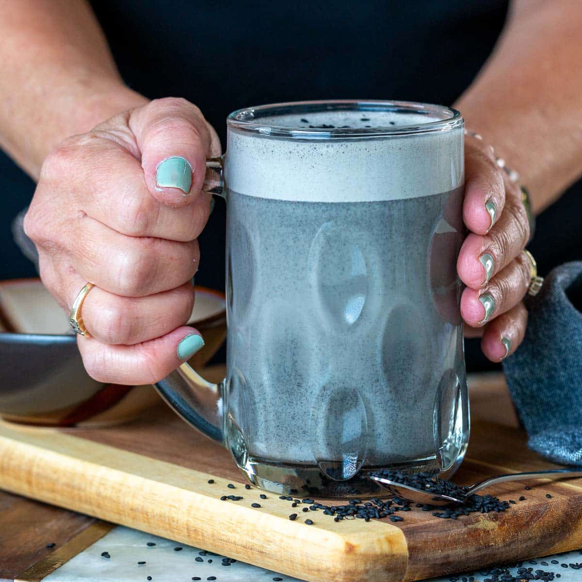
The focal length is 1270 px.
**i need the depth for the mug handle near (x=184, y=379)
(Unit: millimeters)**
484 millimeters

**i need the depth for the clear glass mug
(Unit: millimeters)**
426 millimeters

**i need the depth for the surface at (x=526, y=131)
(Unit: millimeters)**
625 millimeters

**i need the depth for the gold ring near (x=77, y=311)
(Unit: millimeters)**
463 millimeters

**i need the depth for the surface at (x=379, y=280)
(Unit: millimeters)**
426 millimeters

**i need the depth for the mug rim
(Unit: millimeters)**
472 millimeters

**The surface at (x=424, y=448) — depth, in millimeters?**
452 millimeters

